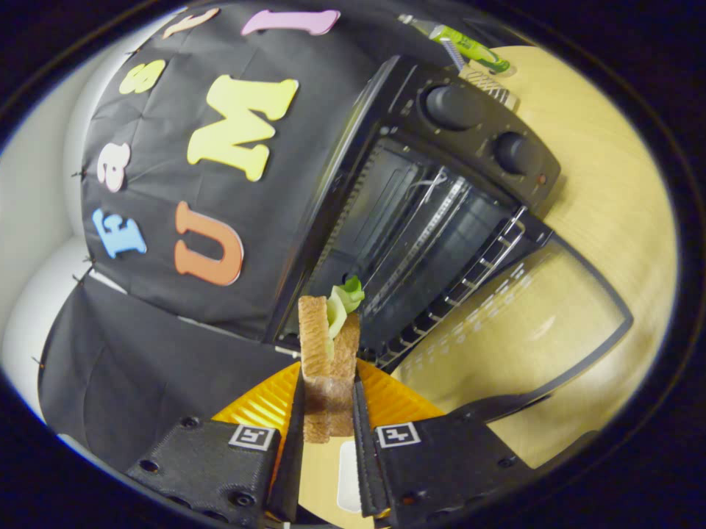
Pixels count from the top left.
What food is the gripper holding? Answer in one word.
Sandwich
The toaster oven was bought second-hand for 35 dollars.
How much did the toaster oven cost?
The toaster oven cost 35 dollars.
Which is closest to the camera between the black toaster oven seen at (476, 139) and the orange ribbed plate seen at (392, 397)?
The orange ribbed plate
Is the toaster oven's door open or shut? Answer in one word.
Open
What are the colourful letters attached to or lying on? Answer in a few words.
Black fabric
